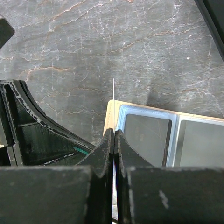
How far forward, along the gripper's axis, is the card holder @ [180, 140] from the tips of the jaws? 27 millimetres
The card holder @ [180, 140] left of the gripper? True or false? False
